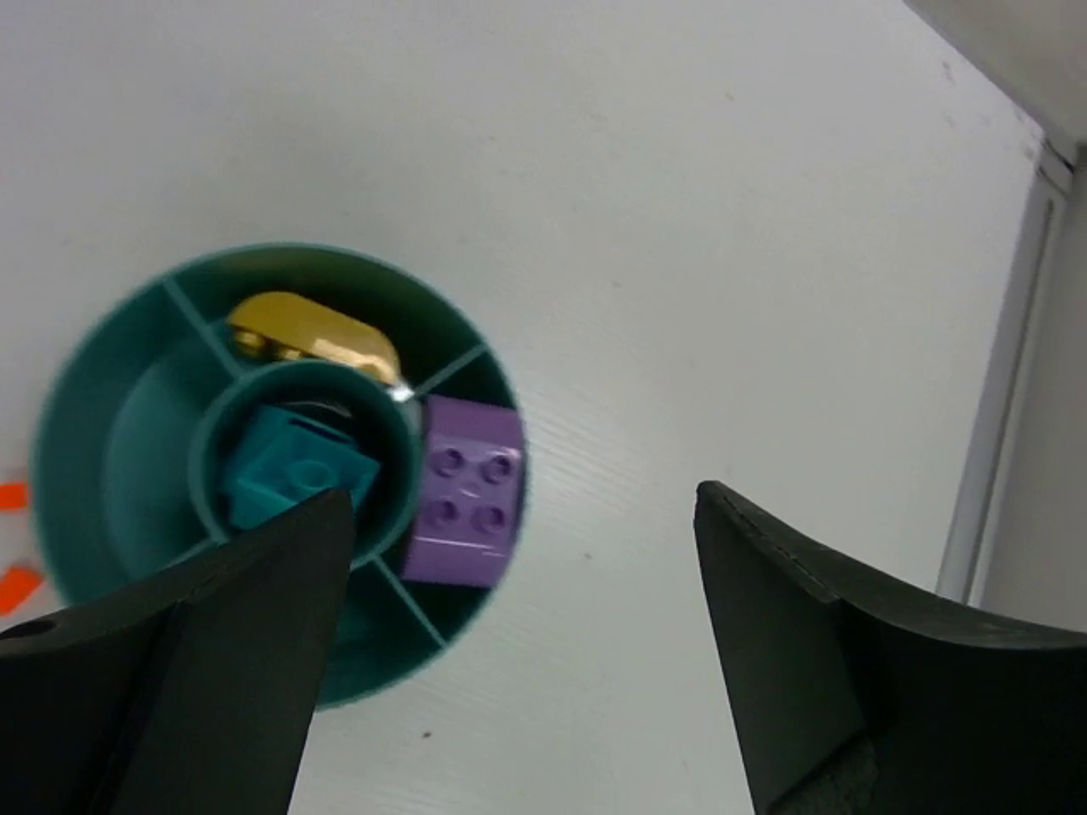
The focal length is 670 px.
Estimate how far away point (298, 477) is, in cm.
20.3
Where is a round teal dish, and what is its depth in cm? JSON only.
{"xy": [153, 386], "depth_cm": 25.6}
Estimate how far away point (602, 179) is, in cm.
37.4
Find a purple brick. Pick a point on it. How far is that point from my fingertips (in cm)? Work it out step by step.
Where the fingertips would meet: pixel (523, 499), depth ≈ 14.9 cm
Purple brick: pixel (473, 467), depth ≈ 21.6 cm
Forward = object depth - fingertip depth = 21.6 - 14.9 = 6.7 cm
Right of the fingertips ≈ -1.8 cm
Down from the fingertips ≈ -0.2 cm
Total distance = √(forward² + right² + down²) = √(6.7² + (-1.8)² + (-0.2)²) = 6.9 cm
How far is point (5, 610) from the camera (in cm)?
24.9
